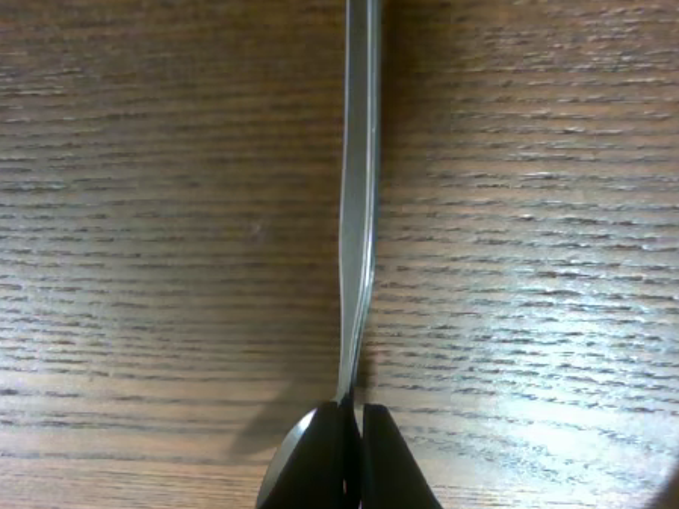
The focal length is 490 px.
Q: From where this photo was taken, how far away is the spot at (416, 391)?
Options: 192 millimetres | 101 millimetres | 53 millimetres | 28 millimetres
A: 101 millimetres
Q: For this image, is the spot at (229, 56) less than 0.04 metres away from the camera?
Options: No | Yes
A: No
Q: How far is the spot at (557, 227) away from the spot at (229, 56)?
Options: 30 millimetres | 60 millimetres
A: 60 millimetres
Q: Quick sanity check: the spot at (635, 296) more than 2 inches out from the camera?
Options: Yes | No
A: Yes
